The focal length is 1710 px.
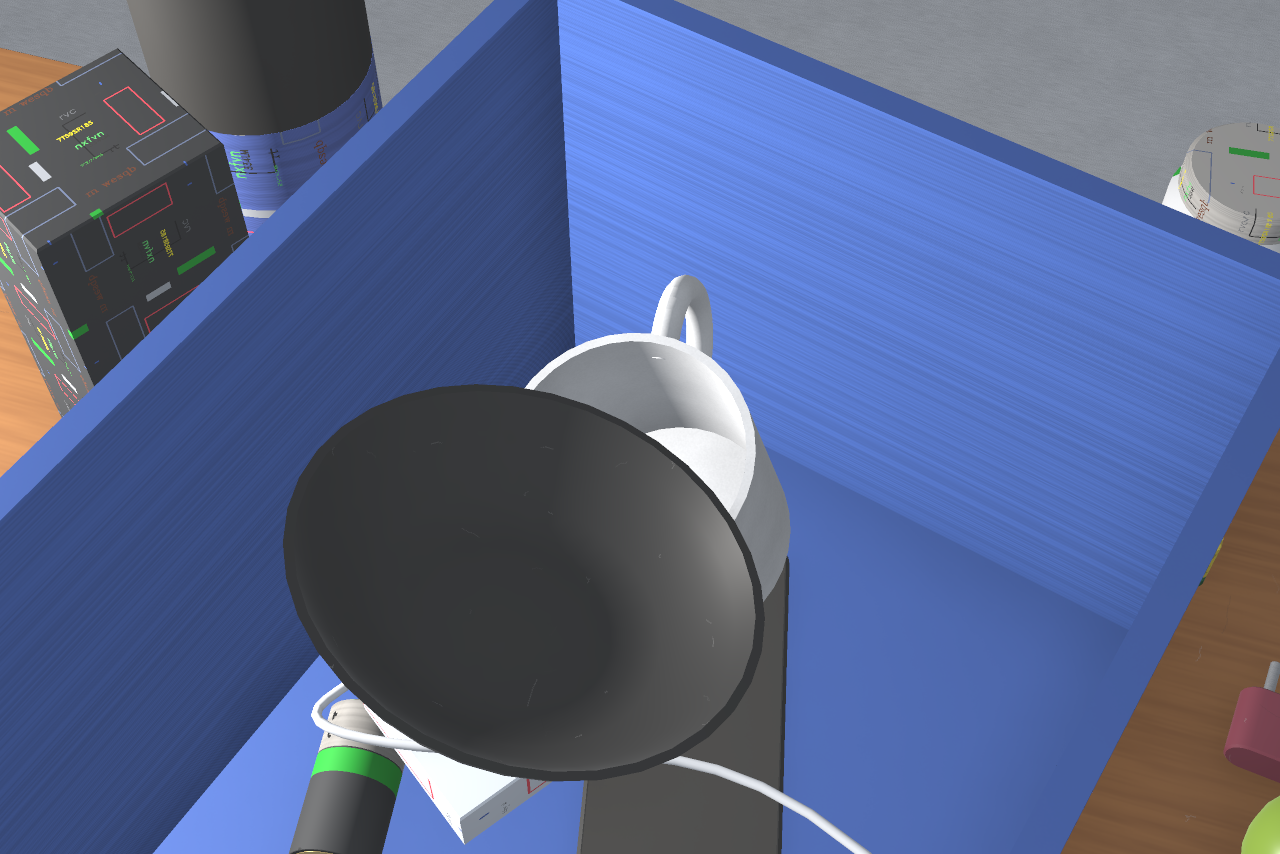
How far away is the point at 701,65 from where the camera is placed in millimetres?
604

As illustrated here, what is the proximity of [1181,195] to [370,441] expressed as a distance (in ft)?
1.15

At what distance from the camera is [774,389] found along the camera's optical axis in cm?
72.1

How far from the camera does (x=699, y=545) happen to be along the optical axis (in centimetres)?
53.8

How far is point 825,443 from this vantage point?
72.9 centimetres

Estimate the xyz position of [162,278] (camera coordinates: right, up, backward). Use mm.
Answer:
(-173, 54, -620)

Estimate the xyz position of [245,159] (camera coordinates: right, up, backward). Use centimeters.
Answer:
(-15.4, 10.4, -66.7)

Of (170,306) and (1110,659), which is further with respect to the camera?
(1110,659)

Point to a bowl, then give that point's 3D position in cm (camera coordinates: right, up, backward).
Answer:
(523, 583), at (-3.6, -4.9, -53.0)

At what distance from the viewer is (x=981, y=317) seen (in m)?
0.62

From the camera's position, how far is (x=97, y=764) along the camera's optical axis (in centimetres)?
58.2

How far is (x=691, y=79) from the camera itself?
2.009ft

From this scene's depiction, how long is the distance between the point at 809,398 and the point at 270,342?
9.69 inches

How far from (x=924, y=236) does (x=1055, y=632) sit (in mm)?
194

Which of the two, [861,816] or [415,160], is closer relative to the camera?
[415,160]

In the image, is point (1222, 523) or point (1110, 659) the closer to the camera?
point (1222, 523)

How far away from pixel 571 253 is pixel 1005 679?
0.832 ft

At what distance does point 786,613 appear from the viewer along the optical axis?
698 mm
